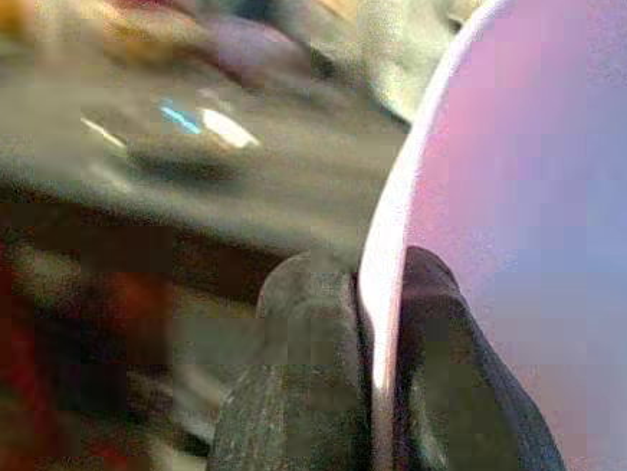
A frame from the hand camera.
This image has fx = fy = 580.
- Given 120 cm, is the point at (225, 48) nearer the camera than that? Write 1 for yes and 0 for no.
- 1
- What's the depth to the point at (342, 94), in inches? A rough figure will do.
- Depth: 34 in.
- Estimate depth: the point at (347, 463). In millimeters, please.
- The point at (347, 463) sits about 56 mm away.
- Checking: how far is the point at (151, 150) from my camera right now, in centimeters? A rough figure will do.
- Estimated at 42 cm.
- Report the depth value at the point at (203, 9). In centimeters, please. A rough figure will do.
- Approximately 90 cm.
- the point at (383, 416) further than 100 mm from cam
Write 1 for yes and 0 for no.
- 0
